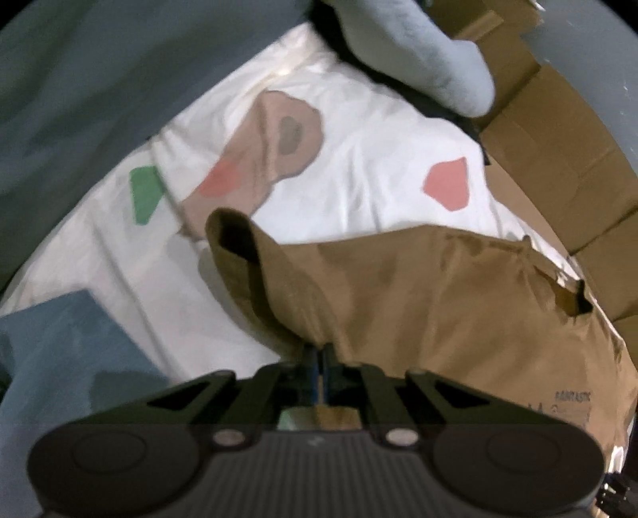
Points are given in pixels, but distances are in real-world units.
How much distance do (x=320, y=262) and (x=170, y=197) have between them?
12.9cm

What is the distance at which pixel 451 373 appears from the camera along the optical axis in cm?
22.6

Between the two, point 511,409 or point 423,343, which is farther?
point 423,343

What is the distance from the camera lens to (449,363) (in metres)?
0.230

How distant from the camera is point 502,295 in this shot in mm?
277

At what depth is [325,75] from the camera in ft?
0.854

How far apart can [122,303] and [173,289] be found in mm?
43

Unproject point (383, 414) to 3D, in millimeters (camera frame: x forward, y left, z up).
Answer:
(68, -16, -36)

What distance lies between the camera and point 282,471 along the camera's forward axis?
0.159 feet

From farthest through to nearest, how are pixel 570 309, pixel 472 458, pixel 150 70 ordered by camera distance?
1. pixel 570 309
2. pixel 150 70
3. pixel 472 458

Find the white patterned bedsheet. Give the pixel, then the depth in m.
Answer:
(359,187), 0.241 m

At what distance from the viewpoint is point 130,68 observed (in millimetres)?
148

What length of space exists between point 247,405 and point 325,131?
230mm

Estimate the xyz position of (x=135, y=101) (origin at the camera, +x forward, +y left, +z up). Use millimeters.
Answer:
(177, 152, 139)

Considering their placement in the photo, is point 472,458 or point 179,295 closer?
point 472,458

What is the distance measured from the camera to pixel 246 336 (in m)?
0.194

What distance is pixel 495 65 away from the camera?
296mm
